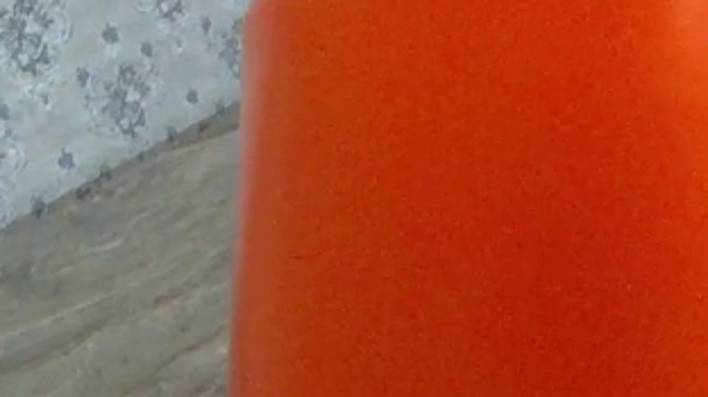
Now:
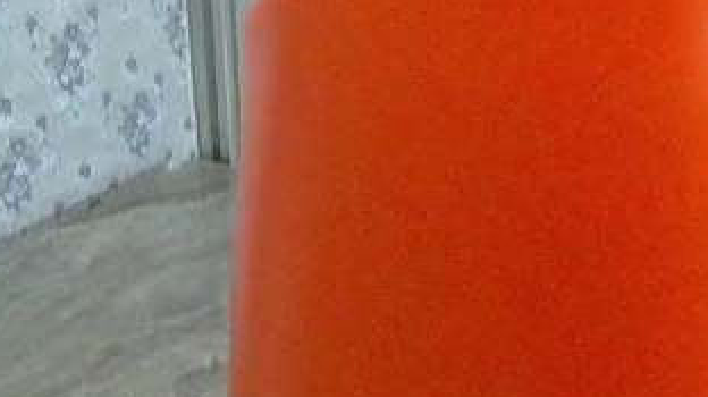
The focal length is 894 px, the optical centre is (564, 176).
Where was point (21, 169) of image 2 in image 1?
[132, 95]
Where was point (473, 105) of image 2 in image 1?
moved
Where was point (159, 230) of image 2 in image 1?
hidden
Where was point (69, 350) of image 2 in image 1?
[186, 256]
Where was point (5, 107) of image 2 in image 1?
[112, 36]
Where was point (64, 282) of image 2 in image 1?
[179, 197]
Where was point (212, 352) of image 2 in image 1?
hidden
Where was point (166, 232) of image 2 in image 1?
hidden
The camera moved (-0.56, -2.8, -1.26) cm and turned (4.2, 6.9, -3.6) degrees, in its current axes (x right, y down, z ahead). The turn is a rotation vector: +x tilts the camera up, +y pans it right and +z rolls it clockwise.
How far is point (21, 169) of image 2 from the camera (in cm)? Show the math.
Same point in image 1: (132, 95)
Lens distortion: small
Corrected for the turn = (132, 95) rotated by (-4.2, -6.9, 3.6) degrees = (-2, 125)
Shift in y = 125 − 169 = -44 px
Pixels from centre = 125 − 176 = -51 px
Depth = (focal length × move down − pixels from centre × move ahead) ÷ shift = (894 × (-2.8) − (-51) × (-1.26)) ÷ (-44) = (-2503.2 − 64.26) ÷ (-44) = -2567.46 ÷ (-44) = 58.4 cm
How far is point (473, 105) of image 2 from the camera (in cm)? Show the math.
Same point in image 1: it moved, so can't triangulate
Depth ≈ 4.8 cm
